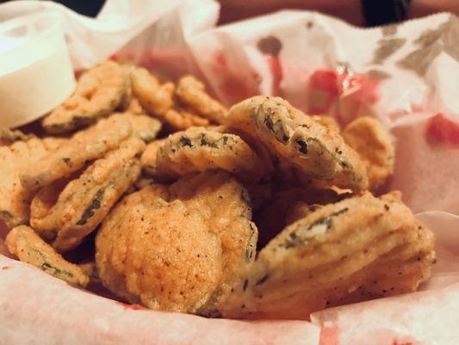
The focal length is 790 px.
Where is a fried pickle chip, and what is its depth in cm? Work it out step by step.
Location: (335, 260)
Endpoints: (220, 304), (426, 228)
Size in the image = √((426 - 220)² + (304 - 228)²) = 220 px
Real size ≈ 4.5 cm
Depth = focal length × real size / size in the image = 790 × 4.5 / 220 = 16.2 cm
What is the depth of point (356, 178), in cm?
18.8
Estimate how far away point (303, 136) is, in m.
0.175
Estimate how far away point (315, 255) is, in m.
0.156
